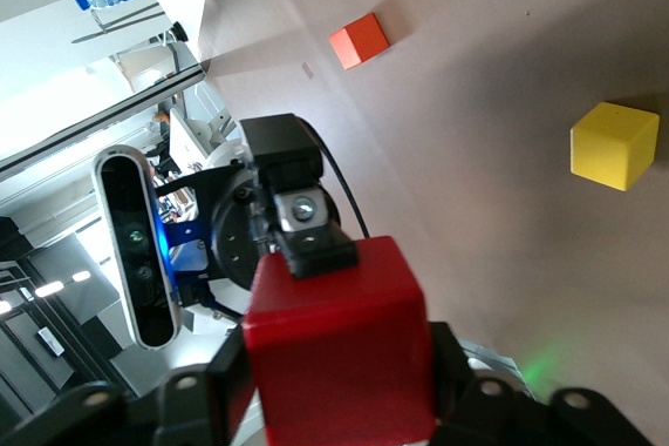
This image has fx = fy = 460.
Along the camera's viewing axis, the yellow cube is 34 cm out.
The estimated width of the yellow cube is 7 cm.
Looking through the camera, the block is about 13 cm away.
